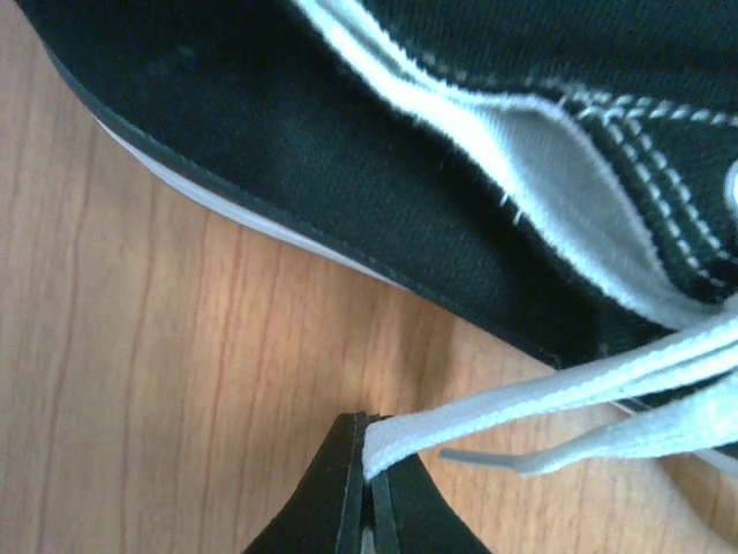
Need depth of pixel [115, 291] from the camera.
10.0 cm
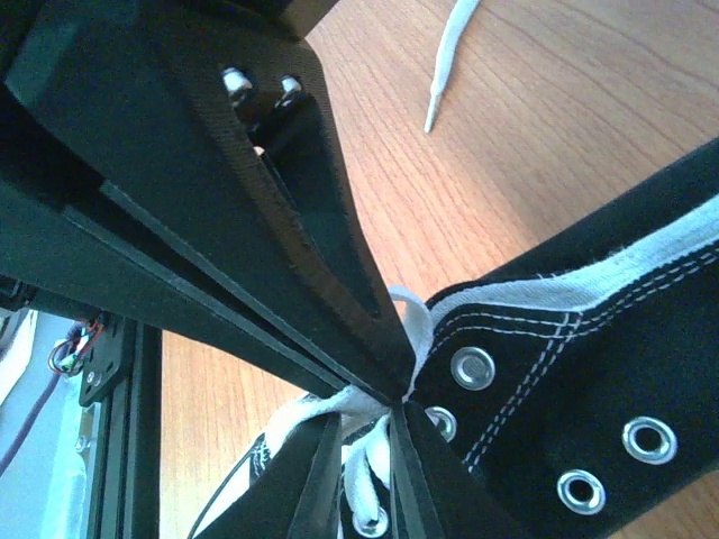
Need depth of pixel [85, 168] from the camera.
7.0 cm
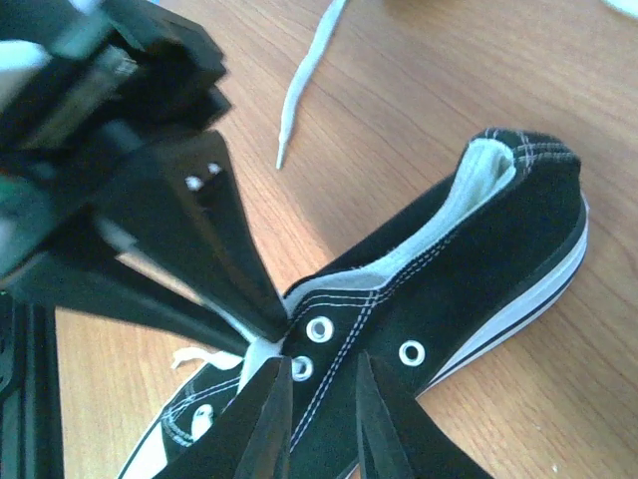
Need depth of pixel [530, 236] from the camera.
13.5 cm
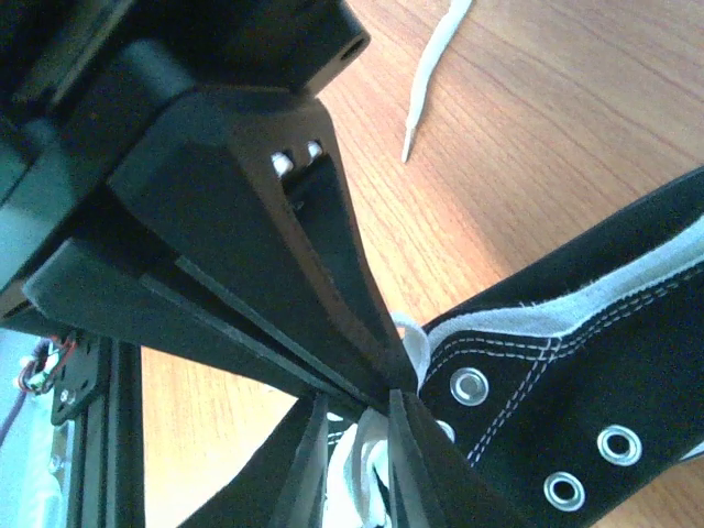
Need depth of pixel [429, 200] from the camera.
20.8 cm
